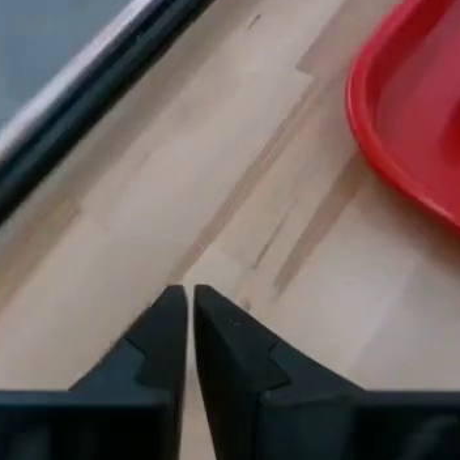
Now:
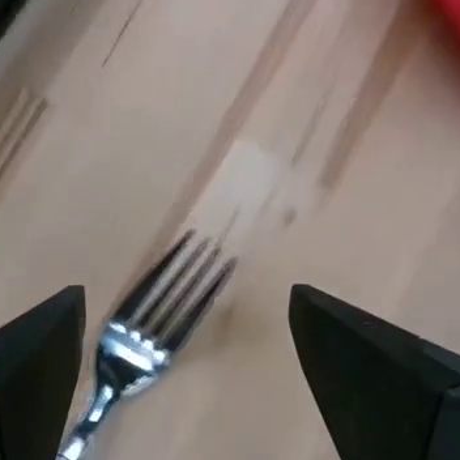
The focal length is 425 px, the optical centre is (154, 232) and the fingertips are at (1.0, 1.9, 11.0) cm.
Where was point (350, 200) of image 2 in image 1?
[298, 301]
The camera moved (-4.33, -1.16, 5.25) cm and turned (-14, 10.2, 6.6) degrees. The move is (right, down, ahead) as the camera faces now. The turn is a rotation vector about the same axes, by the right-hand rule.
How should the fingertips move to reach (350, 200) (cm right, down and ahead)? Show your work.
Same point in image 1: (298, 301)
Lens distortion: small
Corrected for the turn = (298, 301) rotated by (14, -10.2, -6.6) degrees = (218, 184)
Shift in x = 218 - 350 = -132 px
Pixels from centre = 218 - 154 = 64 px
Depth = (focal length × move right - pixels from centre × move ahead) / shift = (425 × (-4.33) - 64 × 5.25) / (-132) = (-1840.25 - 336) / (-132) = -2176.25 / (-132) = 16.5 cm
Right of the camera = (x - centre x) × depth / focal length = (350 - 154) × 16.5 / 425 = 7.6 cm
Down from the camera = (y - centre y) × depth / focal length = (200 - 232) × 16.5 / 425 = -1.2 cm
Offset = (right, down, depth) - fingertips = (7.6, -1.2, 16.5) - (1.0, 1.9, 11.0) = (6.6, -3.1, 5.5) cm
Would the fingertips close on that exact spot? no
